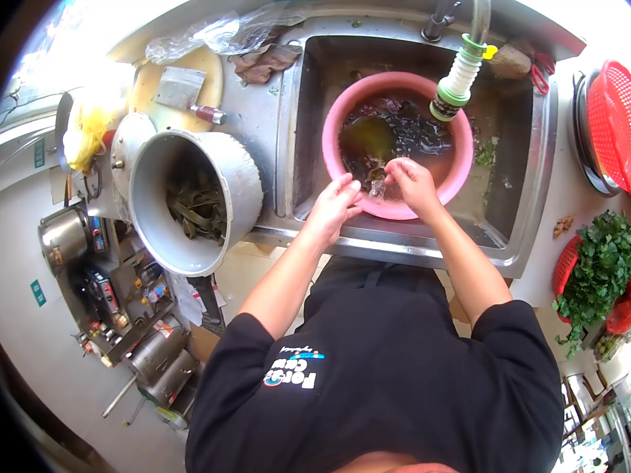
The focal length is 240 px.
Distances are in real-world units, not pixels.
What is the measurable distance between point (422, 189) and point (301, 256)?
0.760 ft

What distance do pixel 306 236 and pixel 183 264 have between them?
28.0 centimetres

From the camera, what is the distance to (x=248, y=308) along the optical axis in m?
0.37

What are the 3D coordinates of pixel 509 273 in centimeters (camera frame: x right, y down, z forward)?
(45.4, 8.6, 43.6)

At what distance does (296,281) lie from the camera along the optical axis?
38.7 cm

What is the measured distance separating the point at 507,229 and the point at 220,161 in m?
0.60

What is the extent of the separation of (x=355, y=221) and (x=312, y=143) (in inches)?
9.33

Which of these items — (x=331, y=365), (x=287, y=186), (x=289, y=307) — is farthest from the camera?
(x=287, y=186)

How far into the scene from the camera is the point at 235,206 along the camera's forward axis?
1.276 ft

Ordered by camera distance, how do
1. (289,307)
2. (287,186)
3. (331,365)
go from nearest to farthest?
(331,365) < (289,307) < (287,186)

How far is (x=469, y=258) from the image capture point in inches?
12.76

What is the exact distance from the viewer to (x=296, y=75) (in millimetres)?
414

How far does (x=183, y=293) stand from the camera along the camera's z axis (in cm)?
191.8

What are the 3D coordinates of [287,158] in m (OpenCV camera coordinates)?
(-0.061, -0.160, 0.485)

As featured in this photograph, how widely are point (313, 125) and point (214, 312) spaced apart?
51.1cm

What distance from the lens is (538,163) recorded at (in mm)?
335

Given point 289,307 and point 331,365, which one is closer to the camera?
point 331,365

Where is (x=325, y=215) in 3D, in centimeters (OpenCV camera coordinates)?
(1.7, -3.5, 39.6)

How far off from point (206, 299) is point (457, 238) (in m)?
0.51

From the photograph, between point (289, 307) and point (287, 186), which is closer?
point (289, 307)

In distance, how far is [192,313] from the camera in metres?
1.97

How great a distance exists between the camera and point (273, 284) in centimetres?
37.1
